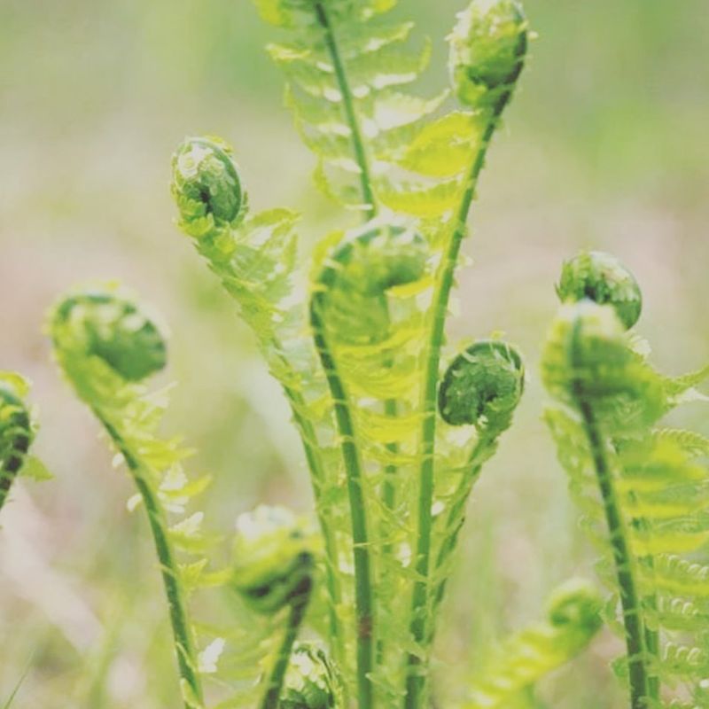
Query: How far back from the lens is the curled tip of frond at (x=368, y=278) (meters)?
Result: 0.691
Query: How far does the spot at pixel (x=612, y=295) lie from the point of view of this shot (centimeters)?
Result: 78.1
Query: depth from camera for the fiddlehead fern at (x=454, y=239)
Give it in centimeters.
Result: 74.8
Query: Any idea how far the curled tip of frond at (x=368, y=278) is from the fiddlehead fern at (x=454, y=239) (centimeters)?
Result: 6.5
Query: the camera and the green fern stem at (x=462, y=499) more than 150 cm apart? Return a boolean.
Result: false
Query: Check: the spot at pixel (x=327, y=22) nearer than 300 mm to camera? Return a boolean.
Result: false
